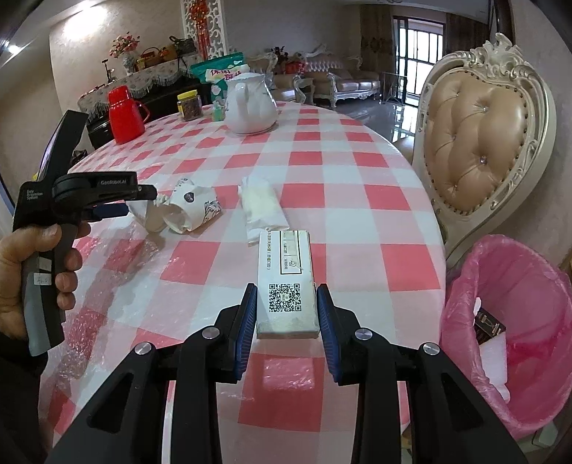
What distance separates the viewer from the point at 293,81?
2.699 m

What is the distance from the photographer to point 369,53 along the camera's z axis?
3869 mm

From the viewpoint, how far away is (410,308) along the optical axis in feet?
0.539

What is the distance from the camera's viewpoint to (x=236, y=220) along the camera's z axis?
266 millimetres

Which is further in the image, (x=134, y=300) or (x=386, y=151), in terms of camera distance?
(x=386, y=151)

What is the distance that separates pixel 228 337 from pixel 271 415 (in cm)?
9.3

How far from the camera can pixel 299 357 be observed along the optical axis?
0.147 m

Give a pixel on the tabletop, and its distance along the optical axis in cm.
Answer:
(359, 199), 27.7 cm

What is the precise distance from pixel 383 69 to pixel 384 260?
227.83 inches

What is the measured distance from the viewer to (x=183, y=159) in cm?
43.5

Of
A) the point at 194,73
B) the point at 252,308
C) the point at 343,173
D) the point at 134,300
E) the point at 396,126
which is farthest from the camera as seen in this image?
the point at 396,126

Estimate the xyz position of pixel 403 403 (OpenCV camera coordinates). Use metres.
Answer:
(0.078, 0.114, 0.103)

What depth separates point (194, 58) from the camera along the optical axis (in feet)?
6.507

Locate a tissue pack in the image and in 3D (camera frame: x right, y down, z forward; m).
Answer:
(263, 206), at (-0.024, -0.027, 0.242)

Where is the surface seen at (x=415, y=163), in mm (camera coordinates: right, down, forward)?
(463, -247, 689)

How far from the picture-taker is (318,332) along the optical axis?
10.4 centimetres

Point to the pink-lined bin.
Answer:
(513, 324)

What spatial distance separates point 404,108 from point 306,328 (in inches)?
216.73

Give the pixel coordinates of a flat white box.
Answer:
[286, 283]

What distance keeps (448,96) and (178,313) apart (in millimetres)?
753

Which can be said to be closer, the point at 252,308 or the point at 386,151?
the point at 252,308
